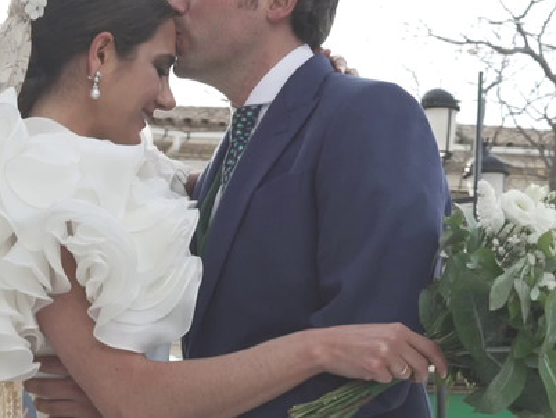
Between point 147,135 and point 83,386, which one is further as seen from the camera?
point 147,135

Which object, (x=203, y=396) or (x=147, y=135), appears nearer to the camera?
(x=203, y=396)

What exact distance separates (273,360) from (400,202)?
1.45ft

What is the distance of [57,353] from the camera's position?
11.2 ft

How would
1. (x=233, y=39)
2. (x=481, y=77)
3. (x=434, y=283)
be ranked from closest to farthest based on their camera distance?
(x=434, y=283), (x=233, y=39), (x=481, y=77)

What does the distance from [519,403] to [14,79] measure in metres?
1.41

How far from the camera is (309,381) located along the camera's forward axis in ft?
11.0

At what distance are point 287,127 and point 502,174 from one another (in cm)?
1157

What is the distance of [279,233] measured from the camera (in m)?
3.50

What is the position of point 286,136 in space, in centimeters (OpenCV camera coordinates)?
(2, -17, 366)

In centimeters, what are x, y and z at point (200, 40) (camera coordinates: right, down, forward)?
(-20, -44, 397)

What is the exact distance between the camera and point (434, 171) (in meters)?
3.47

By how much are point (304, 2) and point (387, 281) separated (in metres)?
1.01

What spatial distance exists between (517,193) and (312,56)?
782 millimetres

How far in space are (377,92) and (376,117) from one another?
91mm

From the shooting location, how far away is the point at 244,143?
3.90 metres

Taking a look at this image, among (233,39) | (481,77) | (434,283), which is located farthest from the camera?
(481,77)

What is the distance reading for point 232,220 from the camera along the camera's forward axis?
3572 mm

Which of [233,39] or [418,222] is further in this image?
[233,39]

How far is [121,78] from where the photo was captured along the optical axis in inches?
148

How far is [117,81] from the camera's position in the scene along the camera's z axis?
3741 millimetres

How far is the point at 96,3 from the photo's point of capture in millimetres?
3731

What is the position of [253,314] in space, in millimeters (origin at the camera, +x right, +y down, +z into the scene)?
(-58, 243, 3509)
